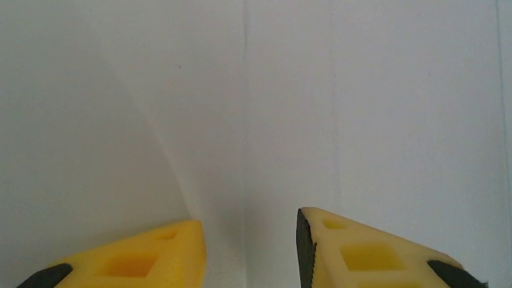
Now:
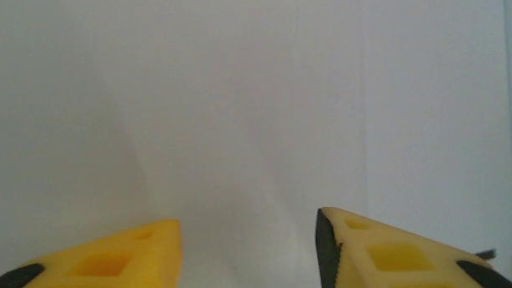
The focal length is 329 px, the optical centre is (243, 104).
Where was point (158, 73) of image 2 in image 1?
[105, 130]
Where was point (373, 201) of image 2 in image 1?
hidden
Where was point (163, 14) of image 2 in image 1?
[111, 56]
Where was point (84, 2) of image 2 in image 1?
[5, 47]
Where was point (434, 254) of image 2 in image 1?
on the gripper
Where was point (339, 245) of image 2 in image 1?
on the gripper
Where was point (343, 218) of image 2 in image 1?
on the gripper
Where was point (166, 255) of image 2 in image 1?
on the gripper
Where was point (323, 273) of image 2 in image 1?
on the gripper
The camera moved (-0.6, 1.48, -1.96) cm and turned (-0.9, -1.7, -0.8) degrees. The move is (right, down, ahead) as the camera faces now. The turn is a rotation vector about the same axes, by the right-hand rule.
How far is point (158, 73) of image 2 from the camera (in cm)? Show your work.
In image 1: (105, 130)
Lens distortion: small
Corrected for the turn = (105, 130) rotated by (0.9, 1.7, 0.8) degrees = (116, 123)
Parallax in y = 123 - 73 = 50 px
Pixels from centre = 123 - 104 = 19 px
Depth = (focal length * move down - pixels from centre * move ahead) / parallax = (329 * 1.48 - 19 * (-1.96)) / 50 = (486.92 - (-37.24)) / 50 = 524.16 / 50 = 10.5 cm
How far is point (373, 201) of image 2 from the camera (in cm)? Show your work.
In image 1: hidden, so can't triangulate
Depth: about 14.5 cm
